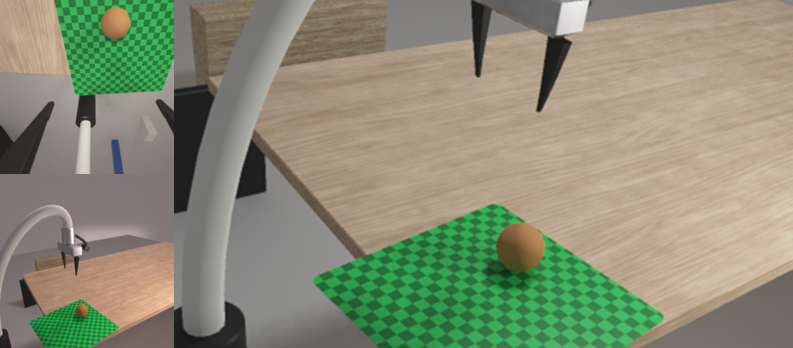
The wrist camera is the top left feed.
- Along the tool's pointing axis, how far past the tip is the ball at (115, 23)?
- About 7.4 in
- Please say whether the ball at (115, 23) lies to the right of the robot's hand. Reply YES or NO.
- YES
